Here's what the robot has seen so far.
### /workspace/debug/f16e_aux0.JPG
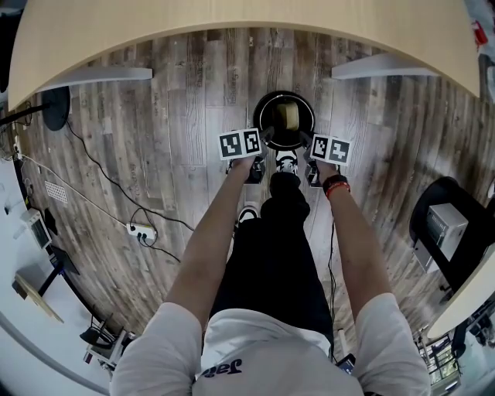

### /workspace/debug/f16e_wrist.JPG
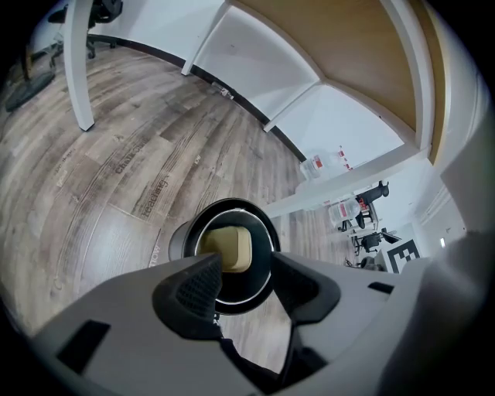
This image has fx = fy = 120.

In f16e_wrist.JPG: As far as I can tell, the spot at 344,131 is 1.06 m from the camera.
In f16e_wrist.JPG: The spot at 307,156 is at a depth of 1.49 m.
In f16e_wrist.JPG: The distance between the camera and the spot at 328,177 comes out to 0.85 m.
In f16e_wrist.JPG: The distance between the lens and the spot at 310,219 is 1.13 m.
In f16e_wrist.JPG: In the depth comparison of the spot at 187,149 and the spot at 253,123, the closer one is the spot at 187,149.
